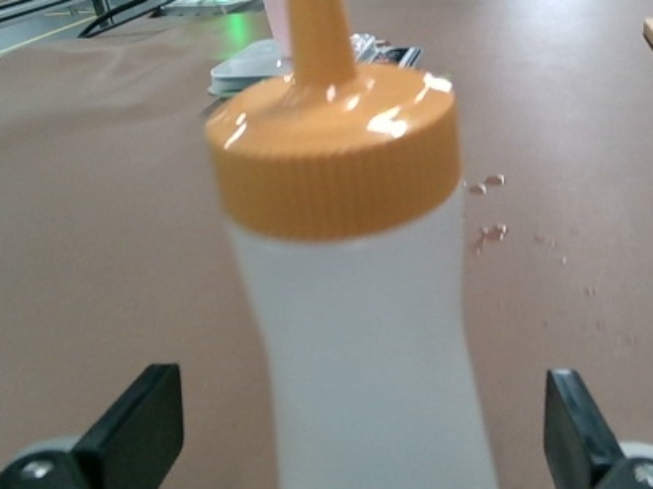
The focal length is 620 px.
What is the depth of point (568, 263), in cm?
33.8
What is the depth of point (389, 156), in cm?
11.1
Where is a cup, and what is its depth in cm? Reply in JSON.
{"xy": [271, 4], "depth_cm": 60.2}
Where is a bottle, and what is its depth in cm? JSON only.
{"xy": [336, 153], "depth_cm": 10.8}
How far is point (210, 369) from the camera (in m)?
0.285
